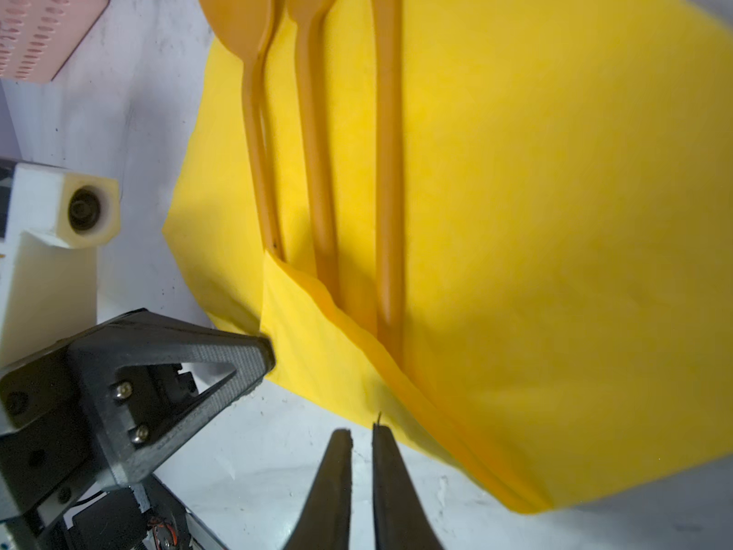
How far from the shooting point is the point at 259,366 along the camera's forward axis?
0.477 feet

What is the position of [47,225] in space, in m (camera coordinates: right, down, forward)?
(-0.130, -0.019, 0.122)

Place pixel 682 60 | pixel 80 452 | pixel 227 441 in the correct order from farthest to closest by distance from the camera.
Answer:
pixel 227 441, pixel 80 452, pixel 682 60

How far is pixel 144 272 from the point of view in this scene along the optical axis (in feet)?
0.797

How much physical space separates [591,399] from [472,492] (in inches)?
2.04

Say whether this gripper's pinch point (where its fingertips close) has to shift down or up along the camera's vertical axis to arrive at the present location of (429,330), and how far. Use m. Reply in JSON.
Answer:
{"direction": "up", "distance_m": 0.032}

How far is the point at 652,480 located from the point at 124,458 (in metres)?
0.187

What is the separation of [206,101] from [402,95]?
0.353 feet

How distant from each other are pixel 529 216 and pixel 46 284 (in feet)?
0.635

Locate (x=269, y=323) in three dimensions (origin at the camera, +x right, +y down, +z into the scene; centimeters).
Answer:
(-4.5, 2.1, 14.1)

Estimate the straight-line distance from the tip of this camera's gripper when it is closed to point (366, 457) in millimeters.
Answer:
45

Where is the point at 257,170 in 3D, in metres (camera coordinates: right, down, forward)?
(-0.045, -0.041, 0.126)

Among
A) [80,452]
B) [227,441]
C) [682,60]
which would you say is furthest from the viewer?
[227,441]

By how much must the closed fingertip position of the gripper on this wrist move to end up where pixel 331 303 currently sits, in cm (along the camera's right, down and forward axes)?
(-0.9, -3.8, 1.8)

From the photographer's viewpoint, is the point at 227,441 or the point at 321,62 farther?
the point at 227,441

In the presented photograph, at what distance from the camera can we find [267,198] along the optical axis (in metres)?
0.127

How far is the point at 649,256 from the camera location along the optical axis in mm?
67

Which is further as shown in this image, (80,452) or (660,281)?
(80,452)

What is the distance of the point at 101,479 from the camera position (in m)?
0.138

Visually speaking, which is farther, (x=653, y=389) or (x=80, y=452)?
(x=80, y=452)

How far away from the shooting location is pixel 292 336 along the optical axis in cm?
13.1

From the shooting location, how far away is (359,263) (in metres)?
0.110

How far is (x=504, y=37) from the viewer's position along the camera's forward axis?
0.072 metres

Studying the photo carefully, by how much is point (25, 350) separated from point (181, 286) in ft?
0.272

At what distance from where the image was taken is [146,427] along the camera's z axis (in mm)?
141

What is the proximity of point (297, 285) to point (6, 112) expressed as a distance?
662 millimetres

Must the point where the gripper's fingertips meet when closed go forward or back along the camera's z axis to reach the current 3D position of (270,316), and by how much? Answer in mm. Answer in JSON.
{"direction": "forward", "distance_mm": 42}
